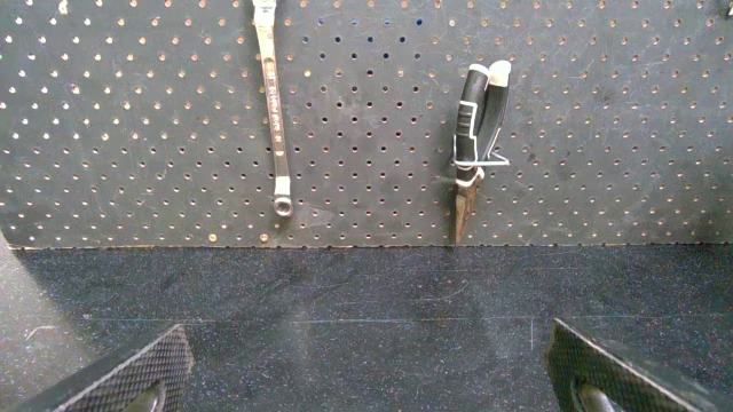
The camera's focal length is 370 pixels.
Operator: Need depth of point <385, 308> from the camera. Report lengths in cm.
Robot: 30.9 cm
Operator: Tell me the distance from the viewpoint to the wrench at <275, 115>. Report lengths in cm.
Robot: 31.2 cm
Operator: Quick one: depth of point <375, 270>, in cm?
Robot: 35.1 cm
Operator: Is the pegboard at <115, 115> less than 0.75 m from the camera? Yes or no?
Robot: yes
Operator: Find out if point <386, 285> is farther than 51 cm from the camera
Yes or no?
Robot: no
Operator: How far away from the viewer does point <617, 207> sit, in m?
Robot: 0.365 m
